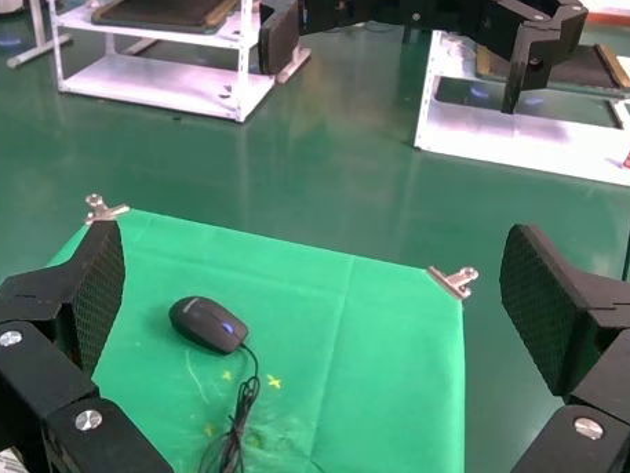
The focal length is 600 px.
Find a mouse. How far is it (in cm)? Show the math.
Position in the image: (203, 320)
Edge pixels: (173, 306), (243, 341)
Size in the image = √((243 − 173)² + (341 − 306)²) = 78 px
True size ≈ 10.0 cm
Distance = focal length × true size / size in the image = 600 × 10.0 / 78 = 76.9 cm
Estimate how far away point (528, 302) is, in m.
0.144
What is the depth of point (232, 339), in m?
0.722
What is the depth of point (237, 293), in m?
0.821
